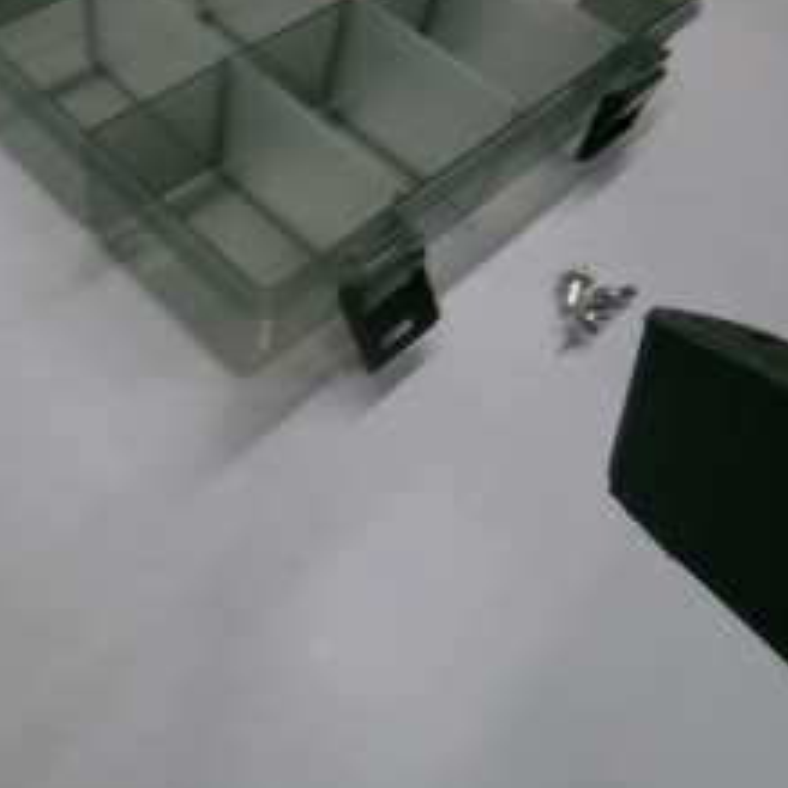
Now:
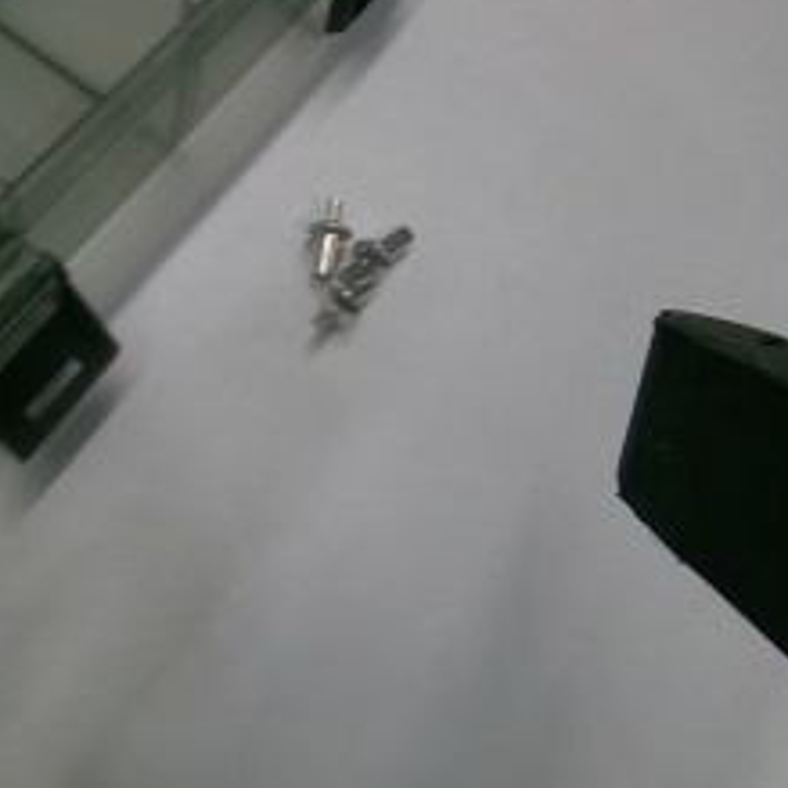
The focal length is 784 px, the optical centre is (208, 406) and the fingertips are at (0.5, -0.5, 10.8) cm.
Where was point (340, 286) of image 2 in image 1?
[583, 313]
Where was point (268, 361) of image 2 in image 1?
[527, 355]
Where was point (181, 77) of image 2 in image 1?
[488, 167]
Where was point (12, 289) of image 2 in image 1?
[396, 254]
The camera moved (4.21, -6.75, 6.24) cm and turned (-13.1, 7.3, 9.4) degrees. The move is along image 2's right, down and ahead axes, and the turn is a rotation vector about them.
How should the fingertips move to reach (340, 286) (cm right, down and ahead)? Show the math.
In image 1: (583, 313)
Lens distortion: small
Corrected for the turn = (583, 313) rotated by (13.1, -7.3, -9.4) degrees = (451, 79)
Parallax in y = 79 - 286 = -207 px
Pixels from centre = 79 - 406 = -327 px
Depth = (focal length * move down - pixels from centre * move ahead) / parallax = (784 * (-6.75) - (-327) * 6.24) / (-207) = (-5292 - (-2040.48)) / (-207) = -3251.52 / (-207) = 15.7 cm
Right of the camera = (x - centre x) * depth / focal length = (340 - 208) * 15.7 / 784 = 2.6 cm
Down from the camera = (y - centre y) * depth / focal length = (286 - 406) * 15.7 / 784 = -2.4 cm
From the fingertips = (right, down, depth) - fingertips = (2.6, -2.4, 15.7) - (0.5, -0.5, 10.8) = (2.1, -1.9, 4.9) cm
Between the fingers? no
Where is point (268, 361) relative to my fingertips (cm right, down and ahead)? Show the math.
In image 1: (527, 355)
Lens distortion: small
Corrected for the turn = (527, 355) rotated by (13.1, -7.3, -9.4) degrees = (401, 131)
Parallax in y = 131 - 361 = -230 px
Pixels from centre = 131 - 406 = -275 px
Depth = (focal length * move down - pixels from centre * move ahead) / parallax = (784 * (-6.75) - (-275) * 6.24) / (-230) = (-5292 - (-1716)) / (-230) = -3576 / (-230) = 15.5 cm
Right of the camera = (x - centre x) * depth / focal length = (268 - 208) * 15.5 / 784 = 1.2 cm
Down from the camera = (y - centre y) * depth / focal length = (361 - 406) * 15.5 / 784 = -0.9 cm
From the fingertips = (right, down, depth) - fingertips = (1.2, -0.9, 15.5) - (0.5, -0.5, 10.8) = (0.7, -0.4, 4.7) cm
Between the fingers? no
